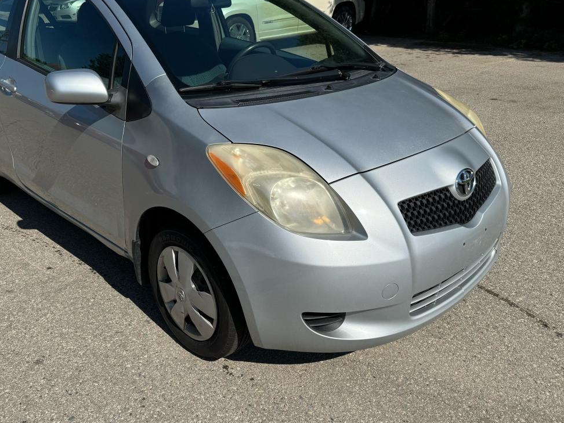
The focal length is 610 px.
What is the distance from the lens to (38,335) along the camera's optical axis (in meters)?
2.99

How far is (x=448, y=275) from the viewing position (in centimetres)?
259

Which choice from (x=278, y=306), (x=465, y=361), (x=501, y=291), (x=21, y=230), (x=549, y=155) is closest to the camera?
(x=278, y=306)

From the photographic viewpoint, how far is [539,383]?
2746 mm

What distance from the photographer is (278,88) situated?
2979 millimetres

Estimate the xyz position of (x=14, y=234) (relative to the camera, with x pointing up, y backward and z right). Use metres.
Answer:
(-0.16, -4.06, -1.81)

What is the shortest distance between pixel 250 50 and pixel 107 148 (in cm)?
97

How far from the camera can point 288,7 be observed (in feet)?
12.8

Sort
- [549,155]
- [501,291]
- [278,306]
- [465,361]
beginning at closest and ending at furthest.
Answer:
[278,306]
[465,361]
[501,291]
[549,155]

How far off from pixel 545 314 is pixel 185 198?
2001mm

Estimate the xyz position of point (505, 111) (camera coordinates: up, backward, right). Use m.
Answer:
(1.22, -7.53, 2.69)

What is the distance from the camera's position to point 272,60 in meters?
3.23

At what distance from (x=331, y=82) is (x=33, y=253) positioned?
84.7 inches

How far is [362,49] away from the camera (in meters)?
3.79

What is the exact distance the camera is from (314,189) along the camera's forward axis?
94.8 inches

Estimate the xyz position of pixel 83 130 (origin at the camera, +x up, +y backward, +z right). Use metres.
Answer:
(0.40, -3.01, -0.99)

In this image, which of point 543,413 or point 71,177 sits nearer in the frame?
point 543,413

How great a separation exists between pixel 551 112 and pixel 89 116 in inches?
242

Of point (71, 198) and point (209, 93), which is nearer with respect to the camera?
point (209, 93)

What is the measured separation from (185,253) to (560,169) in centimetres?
400

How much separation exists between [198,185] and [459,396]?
4.66 feet

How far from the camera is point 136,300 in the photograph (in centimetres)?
331
